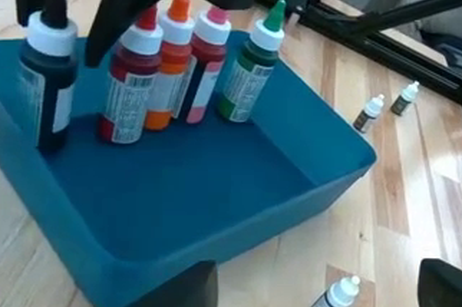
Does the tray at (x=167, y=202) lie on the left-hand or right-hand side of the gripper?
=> Left
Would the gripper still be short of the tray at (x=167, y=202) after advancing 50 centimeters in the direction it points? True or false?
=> False
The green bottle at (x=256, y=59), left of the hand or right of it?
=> Left
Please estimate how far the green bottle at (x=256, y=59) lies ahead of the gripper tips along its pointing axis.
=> About 329 millimeters
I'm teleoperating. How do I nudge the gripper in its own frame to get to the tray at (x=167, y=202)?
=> Left 97 millimeters, then down 66 millimeters, then forward 236 millimeters
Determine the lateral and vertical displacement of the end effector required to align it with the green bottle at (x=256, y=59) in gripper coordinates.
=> Left 33 millimeters, then up 34 millimeters
